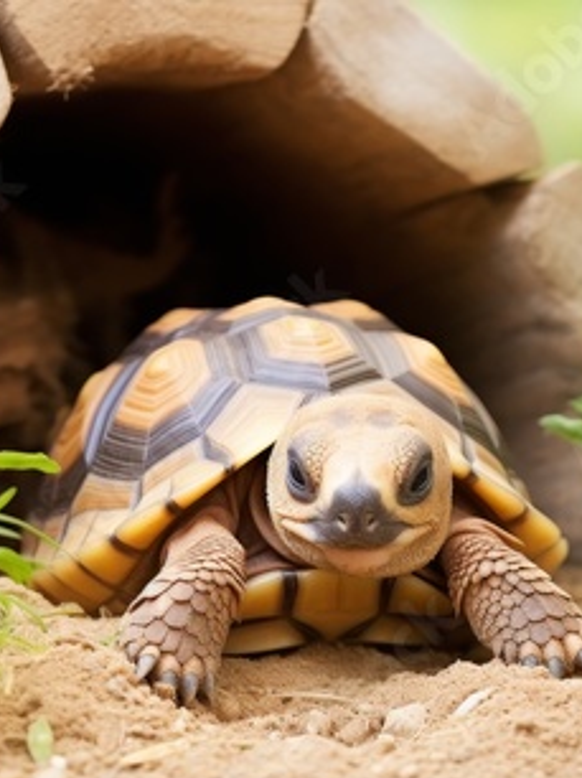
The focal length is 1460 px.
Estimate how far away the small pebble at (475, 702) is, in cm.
260.4
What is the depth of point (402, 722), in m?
2.591
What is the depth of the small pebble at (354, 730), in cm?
259.0
